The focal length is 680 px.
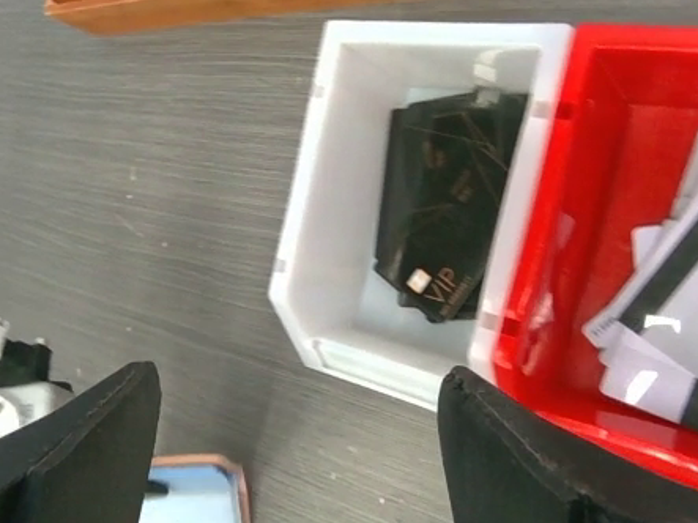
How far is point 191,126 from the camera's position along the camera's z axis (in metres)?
0.491

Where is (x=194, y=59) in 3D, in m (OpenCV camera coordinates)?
(-0.113, -0.146, 0.495)

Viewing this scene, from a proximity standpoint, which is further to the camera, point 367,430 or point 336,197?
point 367,430

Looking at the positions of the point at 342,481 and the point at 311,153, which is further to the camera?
the point at 342,481

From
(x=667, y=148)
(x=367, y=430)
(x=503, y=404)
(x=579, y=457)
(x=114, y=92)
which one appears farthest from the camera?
(x=114, y=92)

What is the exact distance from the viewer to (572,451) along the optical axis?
0.314 feet

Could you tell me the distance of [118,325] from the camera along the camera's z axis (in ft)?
1.694

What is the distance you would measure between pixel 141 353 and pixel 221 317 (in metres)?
0.084

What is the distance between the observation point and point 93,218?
0.539 metres

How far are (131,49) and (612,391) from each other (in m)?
0.425

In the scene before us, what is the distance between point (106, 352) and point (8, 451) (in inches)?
17.96

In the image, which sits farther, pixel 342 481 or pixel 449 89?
pixel 342 481

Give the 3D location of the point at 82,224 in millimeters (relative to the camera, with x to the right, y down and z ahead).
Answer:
(-218, -30, 547)

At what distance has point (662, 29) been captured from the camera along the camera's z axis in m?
0.264

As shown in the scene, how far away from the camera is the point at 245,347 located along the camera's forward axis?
451mm

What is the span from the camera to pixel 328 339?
1.203 feet

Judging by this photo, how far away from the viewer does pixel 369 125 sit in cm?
37.2

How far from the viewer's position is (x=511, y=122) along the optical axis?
1.165 feet

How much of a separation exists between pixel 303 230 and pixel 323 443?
14.6 centimetres

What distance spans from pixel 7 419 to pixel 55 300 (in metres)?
0.331

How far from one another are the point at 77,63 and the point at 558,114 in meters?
0.434

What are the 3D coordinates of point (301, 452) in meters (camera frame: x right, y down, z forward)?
(-0.030, 0.121, 0.422)

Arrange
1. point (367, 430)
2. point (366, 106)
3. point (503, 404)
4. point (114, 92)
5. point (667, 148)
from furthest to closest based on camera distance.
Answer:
point (114, 92) > point (367, 430) > point (366, 106) > point (667, 148) > point (503, 404)
